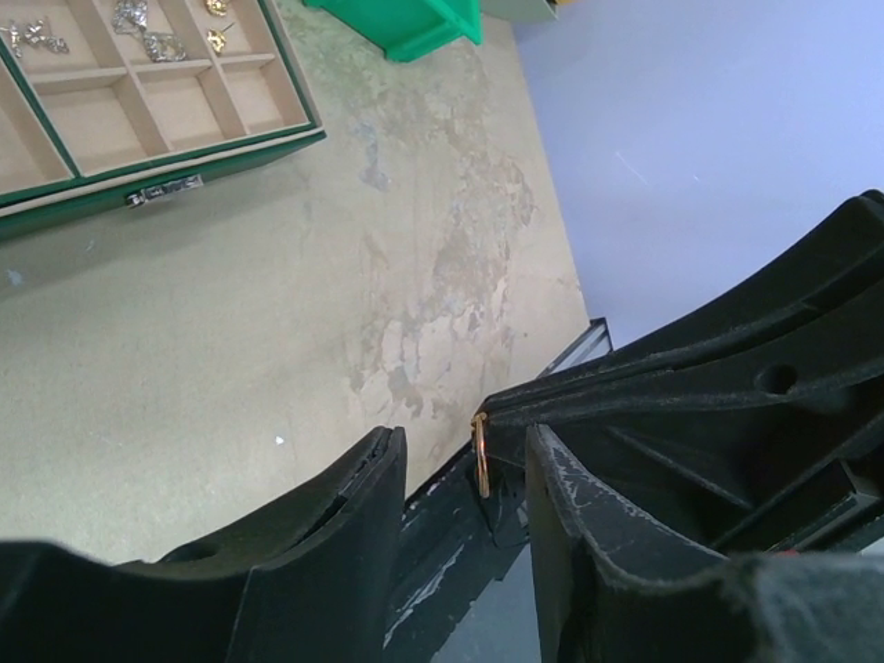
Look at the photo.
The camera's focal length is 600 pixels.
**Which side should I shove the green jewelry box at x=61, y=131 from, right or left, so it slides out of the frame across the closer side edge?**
right

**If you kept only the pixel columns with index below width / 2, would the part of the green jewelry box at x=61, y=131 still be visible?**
yes

